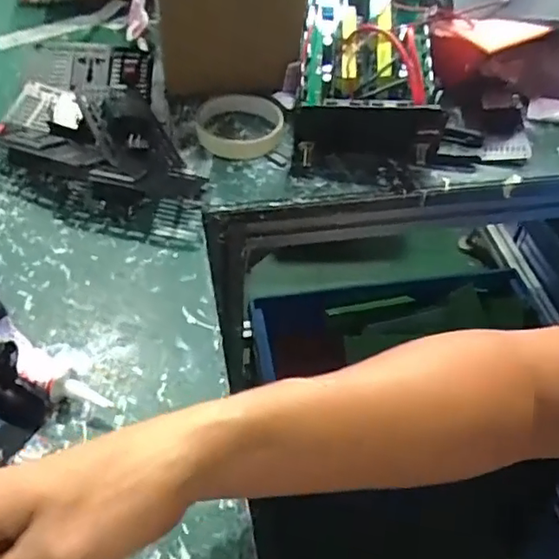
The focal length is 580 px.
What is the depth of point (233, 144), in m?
0.56
